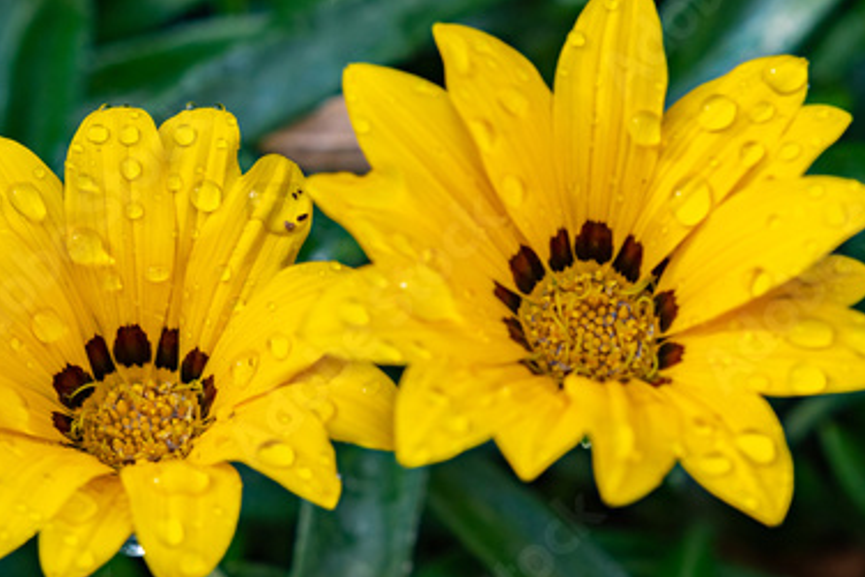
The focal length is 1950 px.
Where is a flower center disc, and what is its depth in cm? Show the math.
Location: (592, 325)
Endpoints: (518, 311), (656, 339)
Span in the image = sqrt((656 - 518)^2 + (339 - 311)^2) = 141 px
Actual span: about 1.8 cm
Depth = focal length * actual span / span in the image = 1950 * 1.8 / 141 = 24.9 cm
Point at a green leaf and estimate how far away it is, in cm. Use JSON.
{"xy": [544, 573], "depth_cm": 29.0}
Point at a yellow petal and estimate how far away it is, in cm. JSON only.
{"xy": [610, 104], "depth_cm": 23.7}
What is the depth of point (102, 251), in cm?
23.4
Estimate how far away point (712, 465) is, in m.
0.214
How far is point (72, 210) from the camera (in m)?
0.233
